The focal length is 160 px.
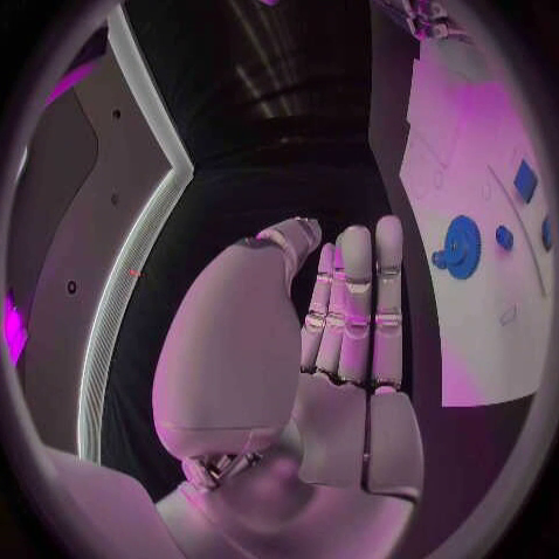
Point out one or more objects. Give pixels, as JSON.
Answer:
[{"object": "gear", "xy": [460, 243]}, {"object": "board", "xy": [466, 338]}]

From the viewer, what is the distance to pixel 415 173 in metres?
0.196

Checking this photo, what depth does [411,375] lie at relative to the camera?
23.0 centimetres

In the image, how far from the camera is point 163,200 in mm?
1148

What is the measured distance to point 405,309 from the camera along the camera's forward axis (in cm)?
30.1
